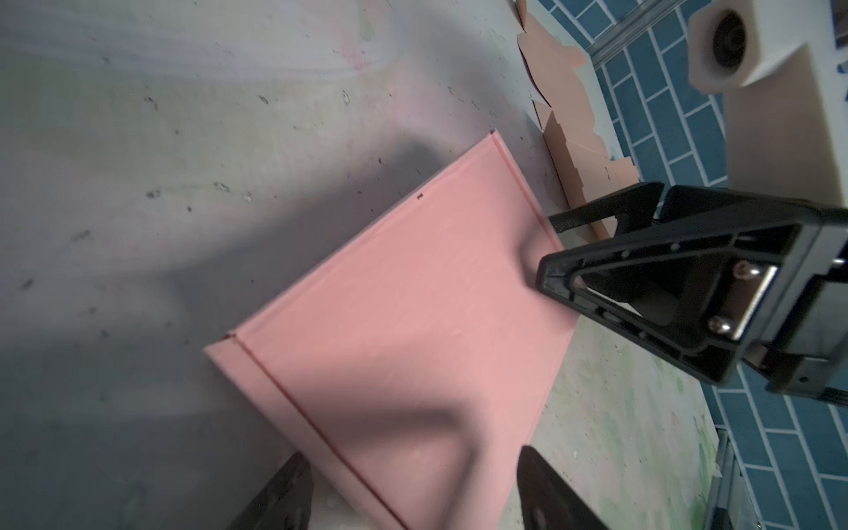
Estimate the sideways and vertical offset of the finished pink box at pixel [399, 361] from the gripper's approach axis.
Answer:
It's 0.3 centimetres to the left and 2.6 centimetres up in the gripper's frame.
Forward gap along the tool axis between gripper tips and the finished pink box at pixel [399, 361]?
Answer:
It's 1.4 centimetres.
